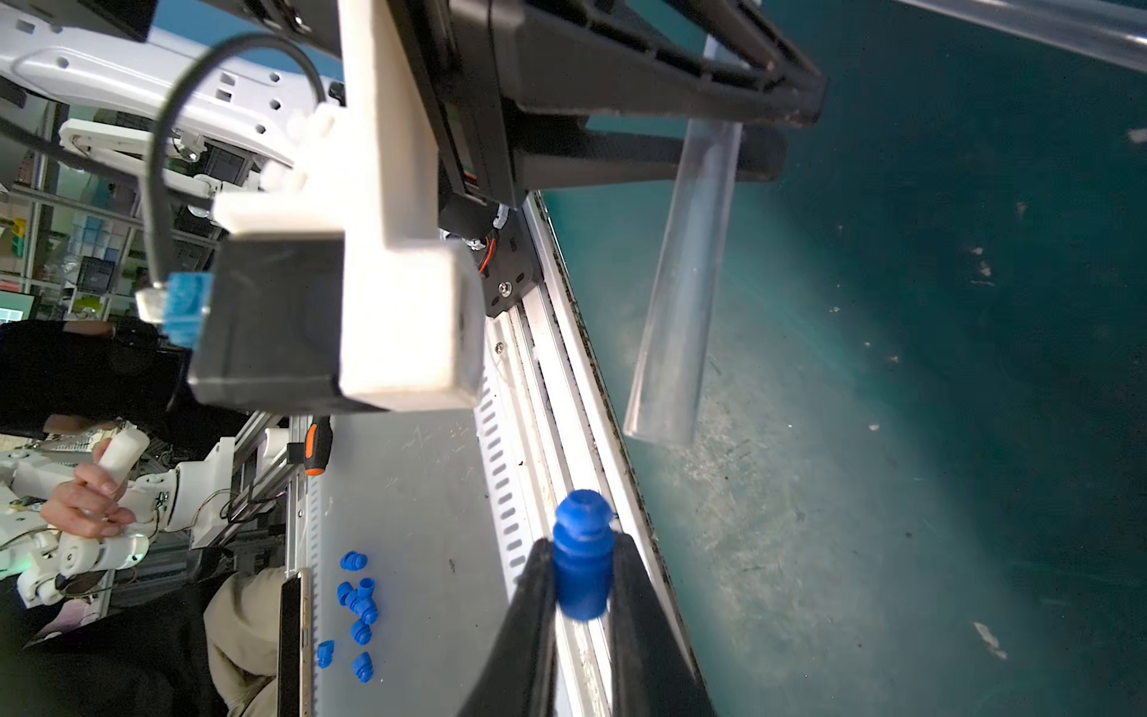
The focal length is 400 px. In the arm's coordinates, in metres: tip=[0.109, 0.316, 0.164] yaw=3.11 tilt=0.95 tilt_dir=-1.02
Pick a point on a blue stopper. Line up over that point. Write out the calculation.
Blue stopper: pixel (583, 533)
Spot straight below the gripper: (755, 509)
Error right in the image ≈ 0.011 m (as if seen from straight overhead; perspective puts the point's pixel left of the landing spot)
Error up in the image ≈ 0.009 m (as if seen from straight overhead; perspective puts the point's pixel below the landing spot)
Image right, in the arm's axes = (cos(yaw), sin(yaw)) = (cos(3.11), sin(3.11)) = (-1.000, 0.032)
Image up, in the arm's axes = (-sin(yaw), cos(yaw)) = (-0.032, -1.000)
Move = error right × image right + error up × image up = 0.011 × (-1.000, 0.032) + 0.009 × (-0.032, -1.000) = (-0.011, -0.009) m
Target = tip + move = (0.109, 0.316) + (-0.011, -0.009) = (0.098, 0.307) m
Length of the move = √((-0.011)² + (-0.009)²) = 0.014 m
Lined up already (within 0.02 m)? 0.014 < 0.02, so yes
